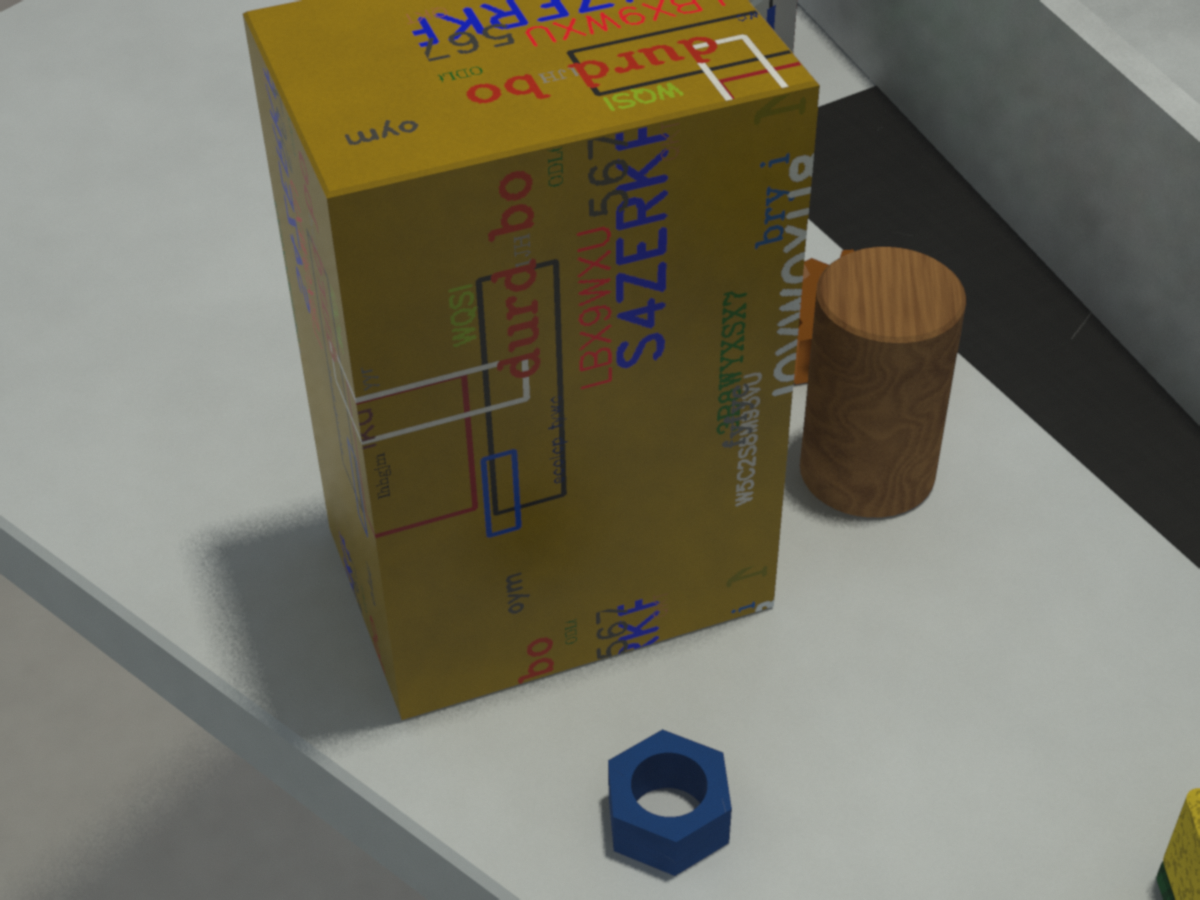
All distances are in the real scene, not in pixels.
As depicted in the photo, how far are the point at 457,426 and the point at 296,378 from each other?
155 mm

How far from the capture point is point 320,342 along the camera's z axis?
0.38m

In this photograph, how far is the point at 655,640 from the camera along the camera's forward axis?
438mm

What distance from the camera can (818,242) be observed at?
0.55 metres

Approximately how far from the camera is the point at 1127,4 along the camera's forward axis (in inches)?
25.13

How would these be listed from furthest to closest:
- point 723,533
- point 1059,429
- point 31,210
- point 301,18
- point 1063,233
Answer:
point 31,210, point 1063,233, point 1059,429, point 723,533, point 301,18

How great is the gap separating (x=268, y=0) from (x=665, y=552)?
33.0cm

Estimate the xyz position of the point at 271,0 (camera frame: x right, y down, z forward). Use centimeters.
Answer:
(-11.9, -16.2, 65.3)

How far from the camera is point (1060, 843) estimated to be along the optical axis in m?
0.40

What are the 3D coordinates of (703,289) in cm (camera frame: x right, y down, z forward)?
(2.1, -3.2, 36.5)

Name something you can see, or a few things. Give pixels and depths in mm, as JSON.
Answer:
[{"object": "nut", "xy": [673, 771], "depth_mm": 405}]

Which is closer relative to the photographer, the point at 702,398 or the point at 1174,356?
the point at 702,398

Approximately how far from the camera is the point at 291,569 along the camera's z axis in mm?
458

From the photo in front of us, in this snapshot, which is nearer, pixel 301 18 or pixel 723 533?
pixel 301 18

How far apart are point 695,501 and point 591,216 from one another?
90mm

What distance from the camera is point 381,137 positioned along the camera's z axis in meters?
0.33

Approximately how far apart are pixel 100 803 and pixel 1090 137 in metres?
1.19

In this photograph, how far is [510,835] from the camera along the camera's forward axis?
1.316 feet
